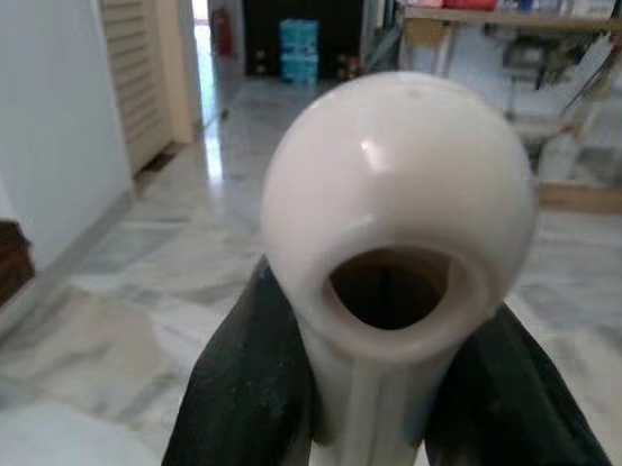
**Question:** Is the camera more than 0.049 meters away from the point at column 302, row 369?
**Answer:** Yes

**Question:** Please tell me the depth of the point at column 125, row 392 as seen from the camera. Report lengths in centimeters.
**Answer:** The point at column 125, row 392 sits about 97.8 centimeters away.

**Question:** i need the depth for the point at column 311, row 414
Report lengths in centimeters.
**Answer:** I'd say 6.8 centimeters.

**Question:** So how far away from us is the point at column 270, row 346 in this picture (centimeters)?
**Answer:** Maybe 6.4 centimeters.

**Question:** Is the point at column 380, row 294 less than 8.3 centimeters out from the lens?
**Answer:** Yes

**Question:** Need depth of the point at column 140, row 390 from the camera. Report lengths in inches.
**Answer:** That's 38.8 inches.

